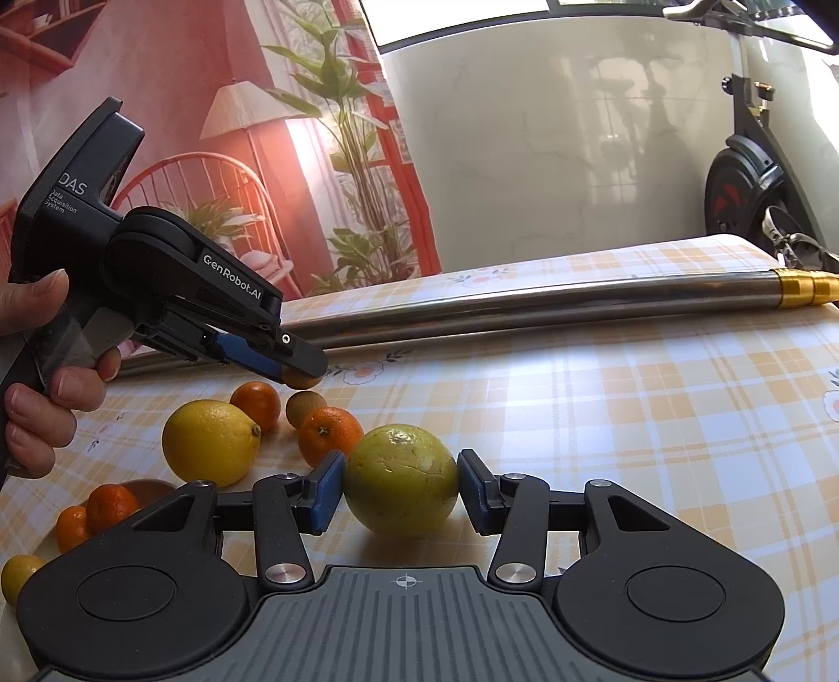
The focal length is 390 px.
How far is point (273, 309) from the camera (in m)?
0.168
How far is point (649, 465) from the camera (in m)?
0.147
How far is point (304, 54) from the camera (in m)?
0.755
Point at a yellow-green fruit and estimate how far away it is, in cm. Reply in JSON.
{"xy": [400, 475], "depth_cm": 12.0}
